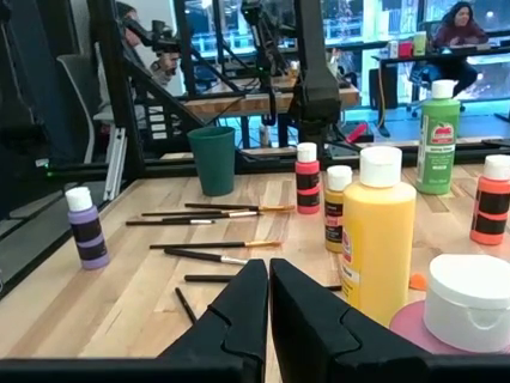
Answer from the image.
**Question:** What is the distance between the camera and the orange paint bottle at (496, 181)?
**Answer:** Roughly 42.0 centimetres.

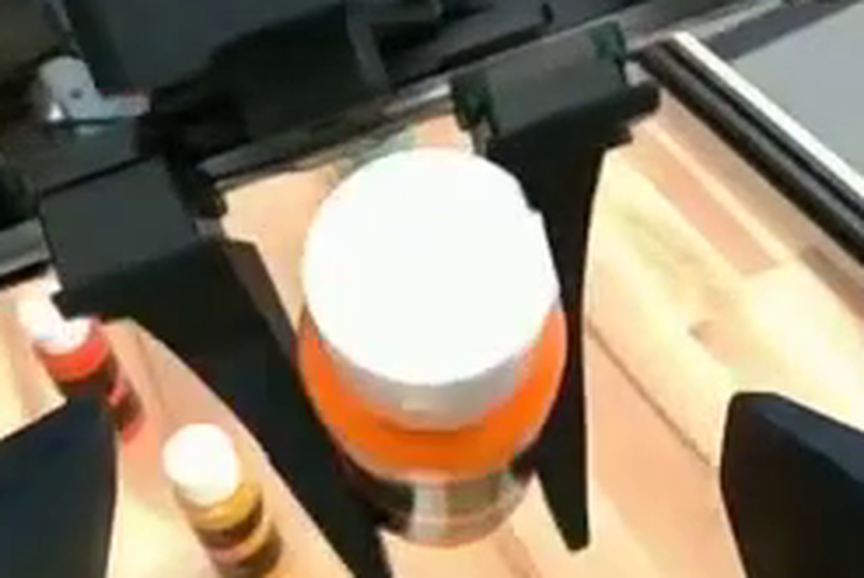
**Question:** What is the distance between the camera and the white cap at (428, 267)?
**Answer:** Roughly 12.3 centimetres.

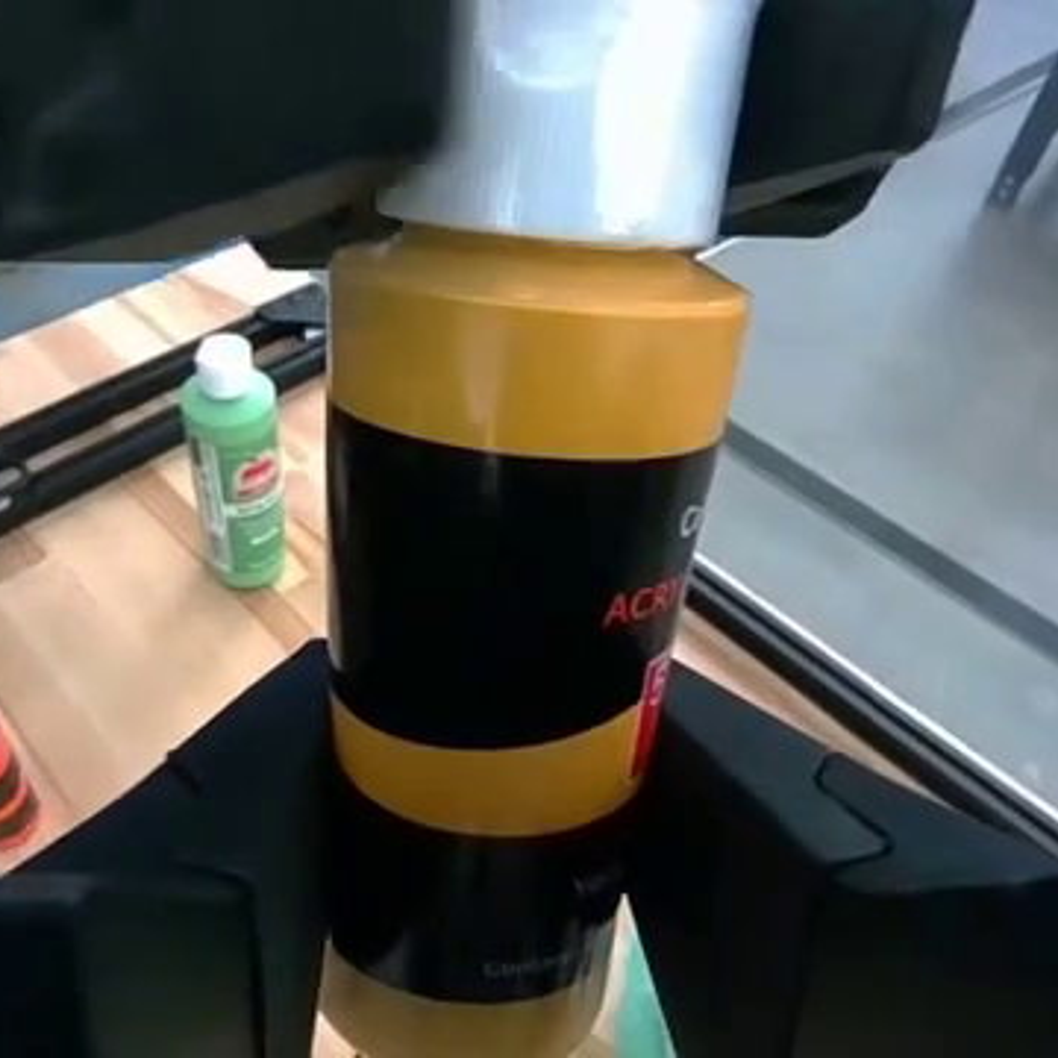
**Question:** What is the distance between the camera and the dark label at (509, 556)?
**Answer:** Roughly 7.1 centimetres.

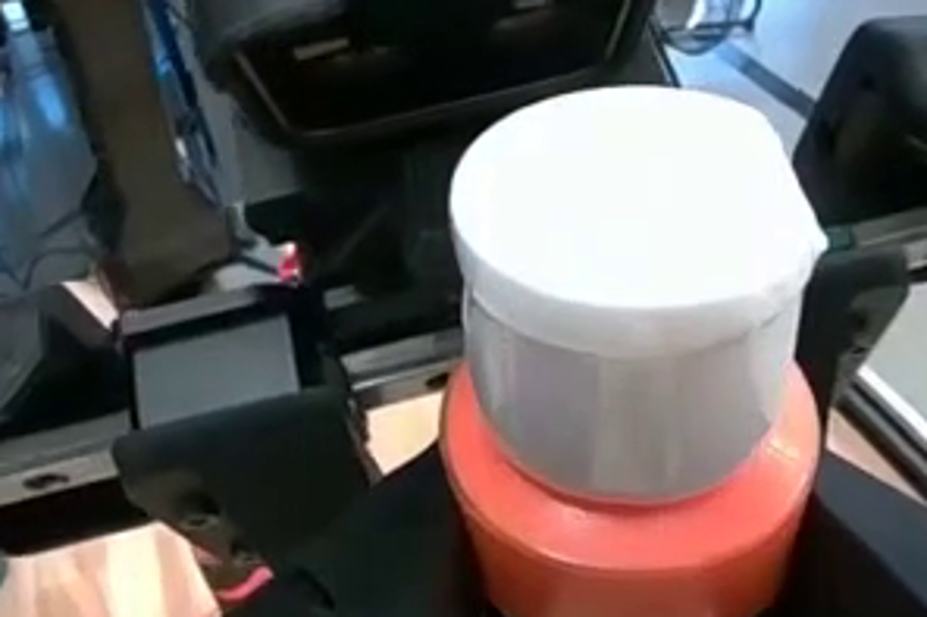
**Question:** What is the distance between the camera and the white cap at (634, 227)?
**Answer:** Roughly 7.0 centimetres.

